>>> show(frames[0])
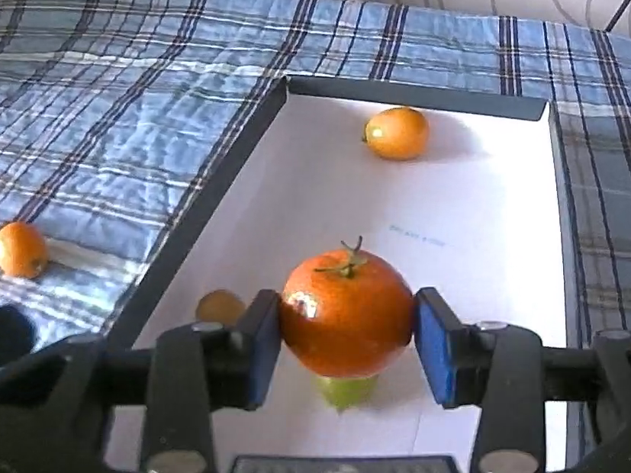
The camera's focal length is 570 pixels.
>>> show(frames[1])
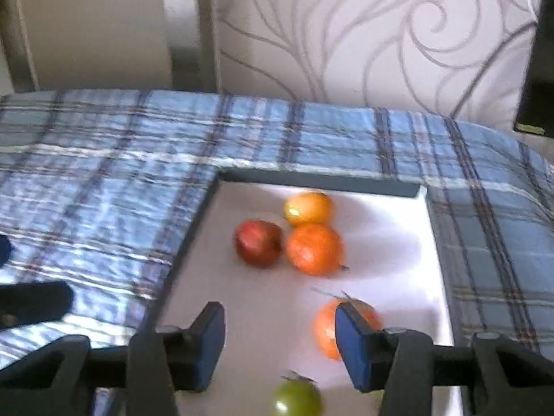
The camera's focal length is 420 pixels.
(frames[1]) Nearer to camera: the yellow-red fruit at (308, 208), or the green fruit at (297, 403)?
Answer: green fruit
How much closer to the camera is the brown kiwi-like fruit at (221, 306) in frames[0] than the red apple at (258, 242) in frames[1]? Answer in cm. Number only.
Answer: 5.4
